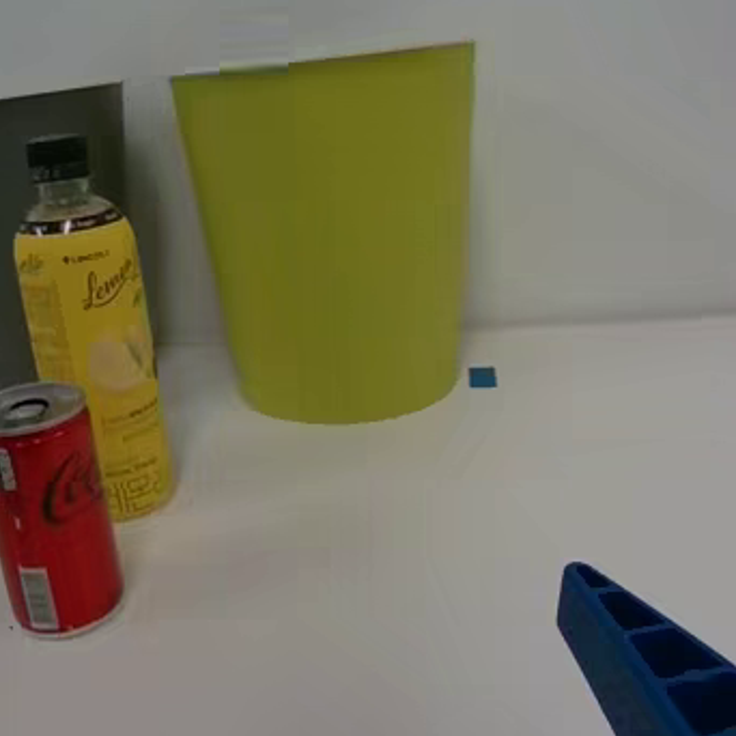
object width the light green bin: 164 mm.
nearest pick (the yellow bottle, the light green bin): The yellow bottle.
